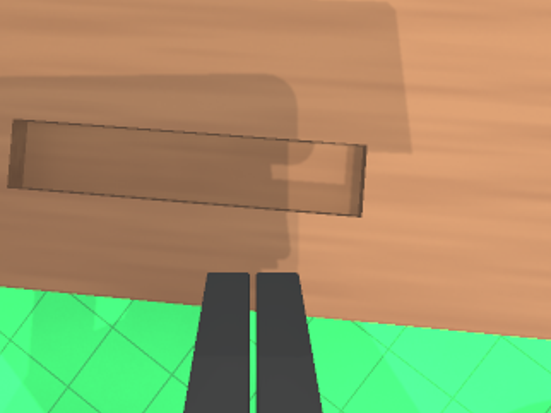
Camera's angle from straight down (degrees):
3
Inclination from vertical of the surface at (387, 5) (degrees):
90
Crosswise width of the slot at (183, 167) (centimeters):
1.3
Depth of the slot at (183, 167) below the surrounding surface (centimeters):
0.7
